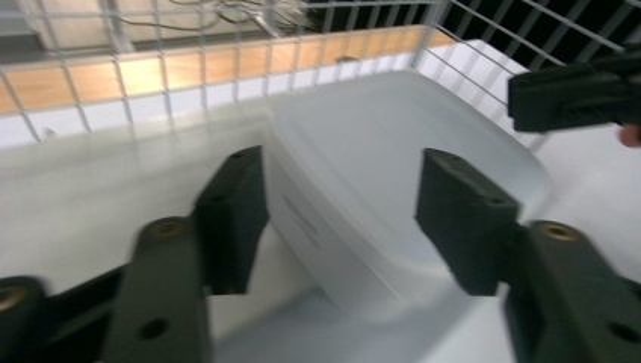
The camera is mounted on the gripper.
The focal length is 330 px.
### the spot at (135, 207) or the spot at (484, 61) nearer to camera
the spot at (135, 207)

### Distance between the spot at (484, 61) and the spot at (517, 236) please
approximately 508 millimeters

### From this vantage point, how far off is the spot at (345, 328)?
approximately 172 millimeters

